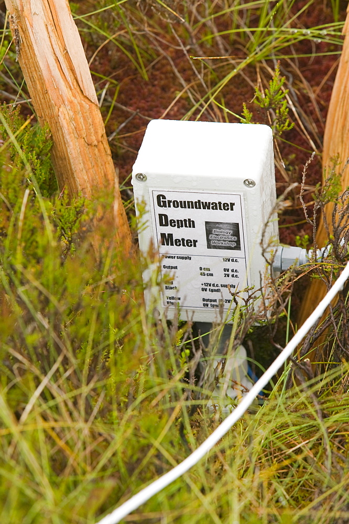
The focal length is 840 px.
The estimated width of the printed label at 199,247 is 61 millimetres.
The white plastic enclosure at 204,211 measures 100 millimetres across.
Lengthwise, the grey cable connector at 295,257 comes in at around 42 millimetres.
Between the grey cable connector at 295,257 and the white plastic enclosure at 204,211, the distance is 84 millimetres.
